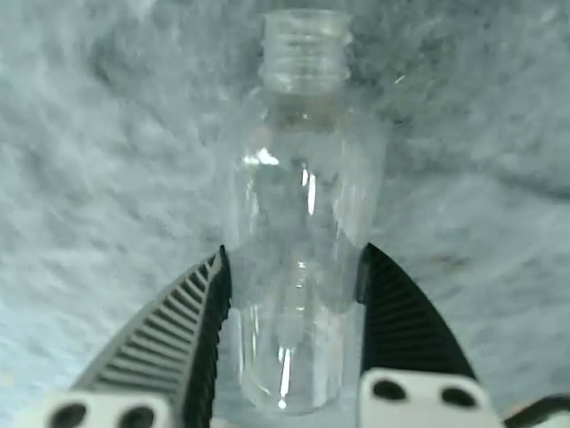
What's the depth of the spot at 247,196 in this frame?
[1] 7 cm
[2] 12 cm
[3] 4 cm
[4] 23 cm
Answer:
2
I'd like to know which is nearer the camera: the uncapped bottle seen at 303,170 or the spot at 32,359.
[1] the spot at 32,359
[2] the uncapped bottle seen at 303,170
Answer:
2
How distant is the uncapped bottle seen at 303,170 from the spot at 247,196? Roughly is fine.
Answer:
2 cm
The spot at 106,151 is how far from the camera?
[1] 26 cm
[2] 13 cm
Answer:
2
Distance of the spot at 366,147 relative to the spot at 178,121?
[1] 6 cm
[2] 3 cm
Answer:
1
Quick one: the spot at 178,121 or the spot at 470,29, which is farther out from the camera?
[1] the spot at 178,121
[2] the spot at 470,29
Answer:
1
